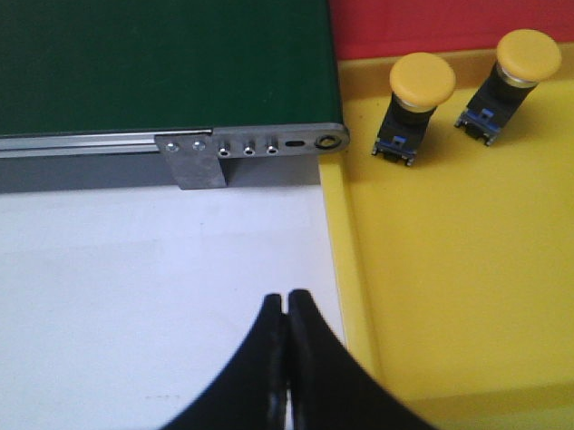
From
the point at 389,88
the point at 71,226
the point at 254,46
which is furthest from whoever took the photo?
the point at 389,88

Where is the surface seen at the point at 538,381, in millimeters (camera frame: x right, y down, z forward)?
(149, 99, 271)

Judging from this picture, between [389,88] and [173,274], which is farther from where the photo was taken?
[389,88]

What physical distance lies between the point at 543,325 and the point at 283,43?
0.783ft

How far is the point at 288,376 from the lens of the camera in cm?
9.4

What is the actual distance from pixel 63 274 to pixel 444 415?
0.821ft

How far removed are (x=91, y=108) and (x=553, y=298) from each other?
0.31 metres

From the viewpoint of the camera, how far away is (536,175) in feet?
1.05

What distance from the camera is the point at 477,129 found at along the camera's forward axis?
0.32 metres

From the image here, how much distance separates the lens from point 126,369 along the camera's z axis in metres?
0.28

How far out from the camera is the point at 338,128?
0.841 feet

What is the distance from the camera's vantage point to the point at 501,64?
0.891ft

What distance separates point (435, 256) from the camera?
0.30 meters

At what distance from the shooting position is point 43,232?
30.8cm

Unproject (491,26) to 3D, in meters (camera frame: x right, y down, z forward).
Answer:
(0.170, -0.156, 0.372)

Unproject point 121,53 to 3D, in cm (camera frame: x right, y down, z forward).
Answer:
(-10.2, -10.0, 27.5)

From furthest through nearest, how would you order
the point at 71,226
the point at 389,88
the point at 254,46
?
the point at 389,88 > the point at 71,226 > the point at 254,46

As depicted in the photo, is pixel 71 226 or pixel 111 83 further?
pixel 71 226

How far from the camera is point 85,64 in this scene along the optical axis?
271 millimetres

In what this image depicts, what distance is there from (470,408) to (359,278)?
0.309 feet

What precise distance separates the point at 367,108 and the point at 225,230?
5.67 inches

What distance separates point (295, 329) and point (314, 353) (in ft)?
0.03
